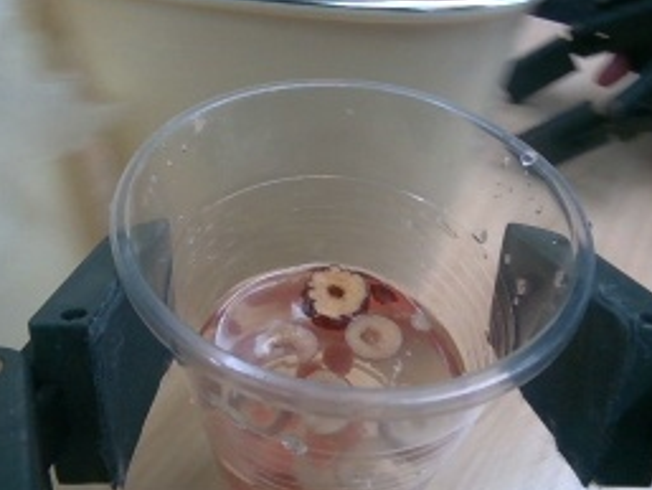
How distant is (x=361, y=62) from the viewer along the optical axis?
0.141 metres

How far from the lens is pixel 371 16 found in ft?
0.421

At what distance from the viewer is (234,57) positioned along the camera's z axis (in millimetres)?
140

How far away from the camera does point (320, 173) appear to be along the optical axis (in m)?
0.121

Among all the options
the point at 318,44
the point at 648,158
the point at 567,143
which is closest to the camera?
the point at 318,44

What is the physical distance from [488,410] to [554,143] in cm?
14.2

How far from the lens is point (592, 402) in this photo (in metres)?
0.080

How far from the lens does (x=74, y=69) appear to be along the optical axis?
0.155 m

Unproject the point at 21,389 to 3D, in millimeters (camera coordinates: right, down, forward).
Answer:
(-36, 17, 62)

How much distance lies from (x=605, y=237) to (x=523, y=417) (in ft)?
0.368

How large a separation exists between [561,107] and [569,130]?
8.6 centimetres

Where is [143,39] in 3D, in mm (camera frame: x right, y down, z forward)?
(-48, -54, 140)

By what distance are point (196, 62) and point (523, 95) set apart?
0.254m

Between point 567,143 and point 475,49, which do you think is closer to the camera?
point 475,49

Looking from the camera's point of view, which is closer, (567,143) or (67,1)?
(67,1)

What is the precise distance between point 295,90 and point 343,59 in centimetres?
4.3

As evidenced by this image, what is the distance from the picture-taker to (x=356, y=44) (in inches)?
5.38

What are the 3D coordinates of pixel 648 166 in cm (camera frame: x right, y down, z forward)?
(17.2, -4.2, 30.8)

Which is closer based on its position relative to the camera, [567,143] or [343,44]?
[343,44]

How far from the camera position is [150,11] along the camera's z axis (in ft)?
0.439

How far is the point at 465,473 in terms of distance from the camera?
0.181 m

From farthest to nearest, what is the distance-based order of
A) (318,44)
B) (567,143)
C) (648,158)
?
(648,158), (567,143), (318,44)
